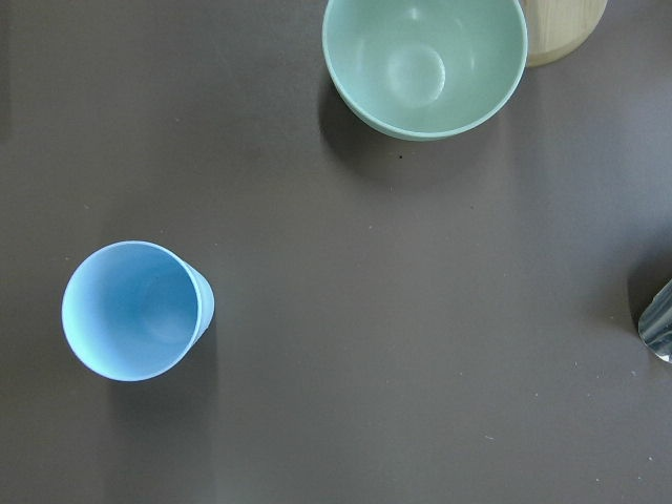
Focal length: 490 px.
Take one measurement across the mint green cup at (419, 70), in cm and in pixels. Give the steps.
Physical size ~ 12.7 cm
Opposite edges: (328, 70), (523, 70)
Size in pixels = 523 - 328 = 195 px
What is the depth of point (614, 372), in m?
0.358
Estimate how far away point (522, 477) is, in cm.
35.0
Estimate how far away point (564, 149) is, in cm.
37.1
